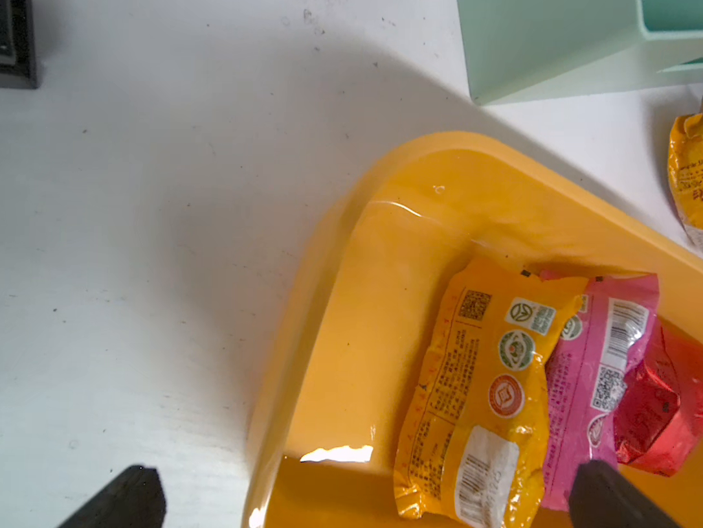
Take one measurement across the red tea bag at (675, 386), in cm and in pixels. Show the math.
Real span ≈ 6.5 cm
Edges: (637, 467), (697, 341)
Span in pixels = √((697 - 637)² + (467 - 341)²) = 140 px
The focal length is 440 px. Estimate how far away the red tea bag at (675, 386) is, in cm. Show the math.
Distance = focal length × real span / span in pixels = 440 × 6.5 / 140 = 20.4 cm
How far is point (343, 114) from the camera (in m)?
0.191
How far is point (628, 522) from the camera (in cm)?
7.6
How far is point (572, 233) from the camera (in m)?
0.187
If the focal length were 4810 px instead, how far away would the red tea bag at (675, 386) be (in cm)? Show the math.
Distance = focal length × real span / span in pixels = 4810 × 6.5 / 140 = 223.3 cm
